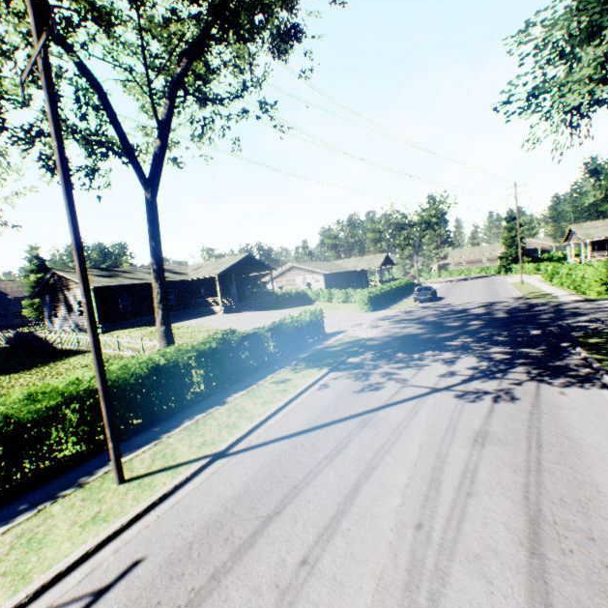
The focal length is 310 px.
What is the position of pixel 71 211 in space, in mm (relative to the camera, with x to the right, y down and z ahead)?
(-4707, -1869, 6262)

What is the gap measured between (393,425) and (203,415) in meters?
5.93

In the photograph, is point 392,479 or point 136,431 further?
point 136,431

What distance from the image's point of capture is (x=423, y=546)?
14.6ft

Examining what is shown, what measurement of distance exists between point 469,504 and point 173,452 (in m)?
6.62

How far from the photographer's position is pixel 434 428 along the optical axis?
756cm

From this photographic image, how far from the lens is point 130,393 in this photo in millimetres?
9377

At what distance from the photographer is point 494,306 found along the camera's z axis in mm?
24116

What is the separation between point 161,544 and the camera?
509 centimetres

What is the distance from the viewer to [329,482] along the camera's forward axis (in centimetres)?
607

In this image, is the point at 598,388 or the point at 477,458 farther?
the point at 598,388

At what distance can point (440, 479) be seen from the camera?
5753mm

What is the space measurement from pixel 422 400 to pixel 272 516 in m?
5.65

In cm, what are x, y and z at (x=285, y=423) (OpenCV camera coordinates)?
(-53, 344, 886)

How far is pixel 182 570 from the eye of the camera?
4555mm

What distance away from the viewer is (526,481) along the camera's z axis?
214 inches

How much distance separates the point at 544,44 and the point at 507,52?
0.88m

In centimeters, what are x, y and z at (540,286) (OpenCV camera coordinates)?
(2512, -181, 3278)

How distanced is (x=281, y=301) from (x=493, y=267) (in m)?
47.1

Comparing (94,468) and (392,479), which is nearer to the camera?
(392,479)

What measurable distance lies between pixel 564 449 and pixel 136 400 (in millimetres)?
10868

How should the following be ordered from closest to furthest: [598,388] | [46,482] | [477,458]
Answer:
[477,458], [46,482], [598,388]

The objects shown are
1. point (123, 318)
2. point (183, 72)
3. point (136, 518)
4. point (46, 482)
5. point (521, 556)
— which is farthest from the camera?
point (123, 318)
